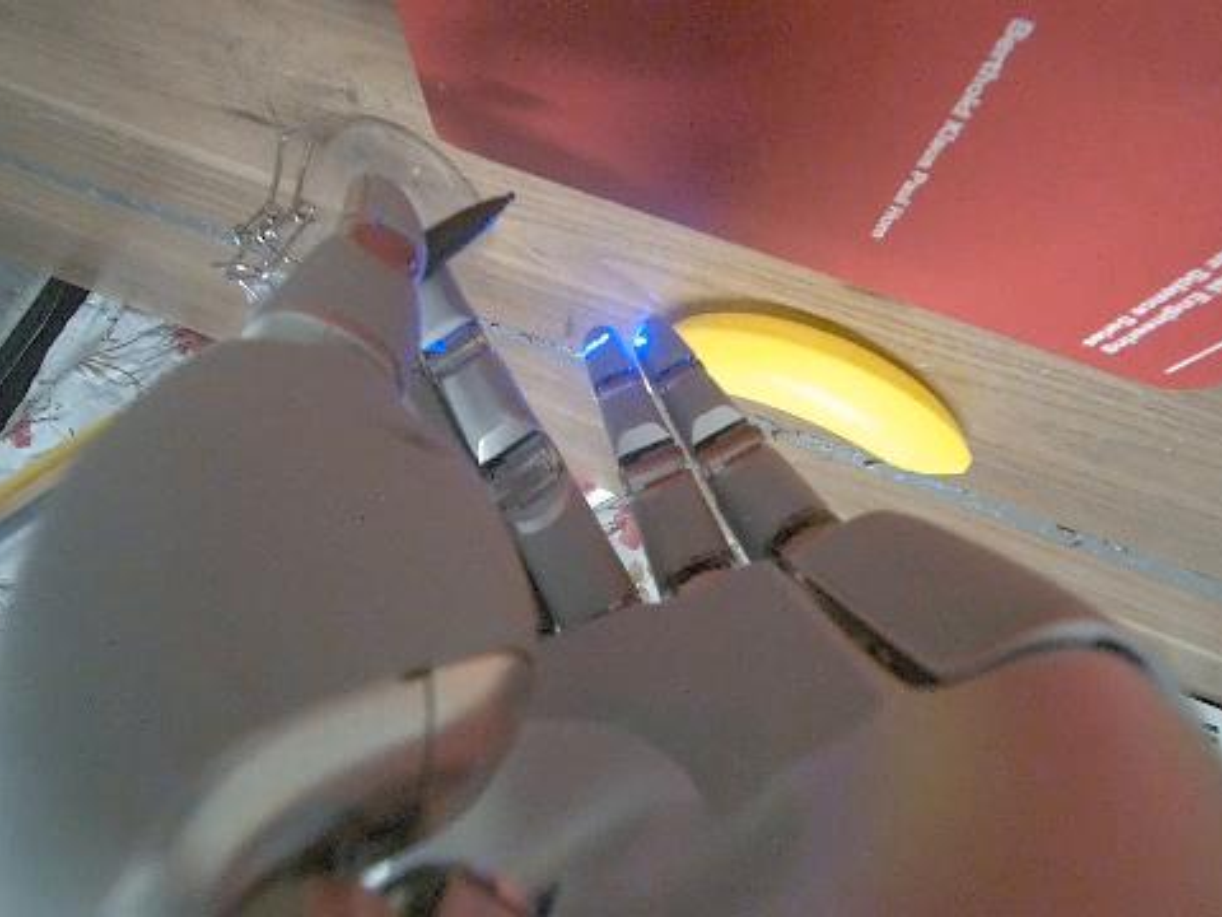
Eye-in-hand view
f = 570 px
<question>Estimate the camera's range to the banana. (in inches) Just the number.</question>
<answer>9.7</answer>
<question>Please estimate the real-world length of the banana, taking its longest visible dimension. (in inches) Just the number.</question>
<answer>5.4</answer>
